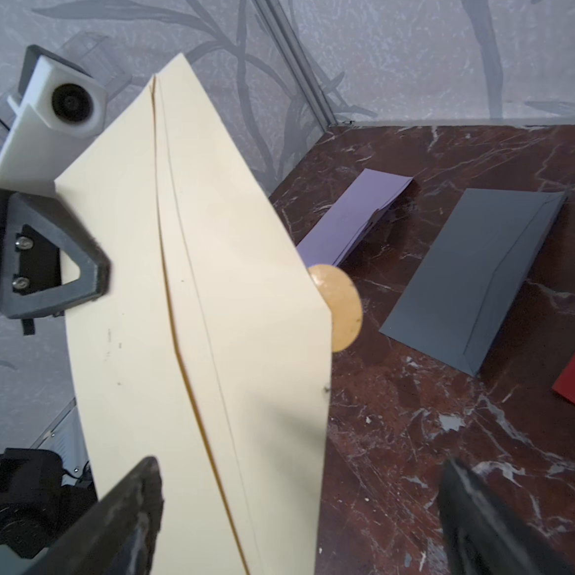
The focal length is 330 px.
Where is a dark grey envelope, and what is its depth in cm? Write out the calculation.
Location: (481, 278)
Edges: (427, 355), (510, 190)
Size in pixels = sqrt((510 - 427)^2 + (355 - 190)^2) = 185 px
Physical size ≈ 21.9 cm
Depth = focal length * physical size / size in pixels = 330 * 21.9 / 185 = 39.1 cm
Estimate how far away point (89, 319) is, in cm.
17.2
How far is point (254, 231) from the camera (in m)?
0.118
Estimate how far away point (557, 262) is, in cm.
32.8
